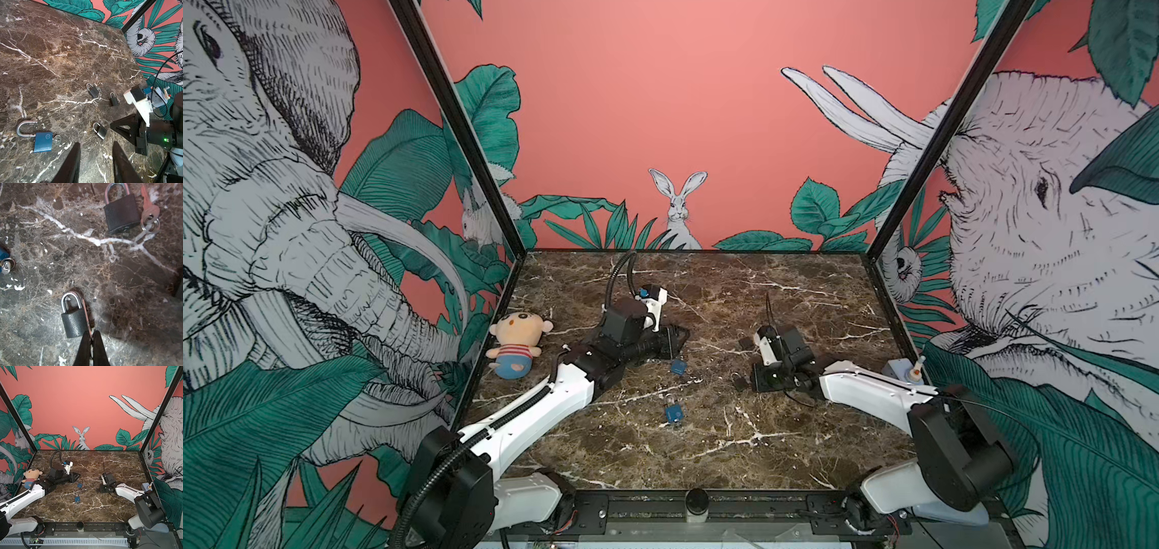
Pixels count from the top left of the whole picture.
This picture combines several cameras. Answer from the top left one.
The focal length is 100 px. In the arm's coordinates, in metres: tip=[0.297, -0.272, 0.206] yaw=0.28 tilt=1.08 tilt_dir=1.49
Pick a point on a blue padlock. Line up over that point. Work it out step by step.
Blue padlock: at (43, 142)
Where the gripper would land: (48, 149)
Offset right in the picture ≈ -0.013 m
Offset up in the picture ≈ 0.012 m
Picture right, in the arm's axes = (cos(yaw), sin(yaw)) = (cos(0.28), sin(0.28)) = (0.961, 0.276)
Picture up, in the arm's axes = (-sin(yaw), cos(yaw)) = (-0.276, 0.961)
Move = offset right × picture right + offset up × picture up = -0.013 × (0.961, 0.276) + 0.012 × (-0.276, 0.961) = (-0.016, 0.008) m
Goal = tip + move = (0.297, -0.272) + (-0.016, 0.008) = (0.281, -0.264) m
Distance to move = √((-0.016)² + 0.008²) = 0.018 m
Lined up before moving (within 0.02 m)? 0.018 < 0.02, so yes
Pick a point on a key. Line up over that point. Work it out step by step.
Key: at (56, 139)
Where the gripper would land: (48, 149)
Offset right in the picture ≈ 0.017 m
Offset up in the picture ≈ 0.018 m
Picture right, in the arm's axes = (cos(yaw), sin(yaw)) = (cos(0.28), sin(0.28)) = (0.961, 0.276)
Picture up, in the arm's axes = (-sin(yaw), cos(yaw)) = (-0.276, 0.961)
Move = offset right × picture right + offset up × picture up = 0.017 × (0.961, 0.276) + 0.018 × (-0.276, 0.961) = (0.011, 0.022) m
Goal = tip + move = (0.297, -0.272) + (0.011, 0.022) = (0.308, -0.250) m
Distance to move = √(0.011² + 0.022²) = 0.025 m
Lined up before moving (within 0.02 m)? 0.025 ≥ 0.02, so no
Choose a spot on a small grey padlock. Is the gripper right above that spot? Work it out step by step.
Small grey padlock: at (100, 130)
Where the gripper would land: (48, 149)
Offset right in the picture ≈ 0.142 m
Offset up in the picture ≈ 0.045 m
Picture right, in the arm's axes = (cos(yaw), sin(yaw)) = (cos(0.28), sin(0.28)) = (0.961, 0.276)
Picture up, in the arm's axes = (-sin(yaw), cos(yaw)) = (-0.276, 0.961)
Move = offset right × picture right + offset up × picture up = 0.142 × (0.961, 0.276) + 0.045 × (-0.276, 0.961) = (0.124, 0.082) m
Goal = tip + move = (0.297, -0.272) + (0.124, 0.082) = (0.421, -0.190) m
Distance to move = √(0.124² + 0.082²) = 0.149 m
Lined up (within 0.02 m)? 0.149 ≥ 0.02, so no
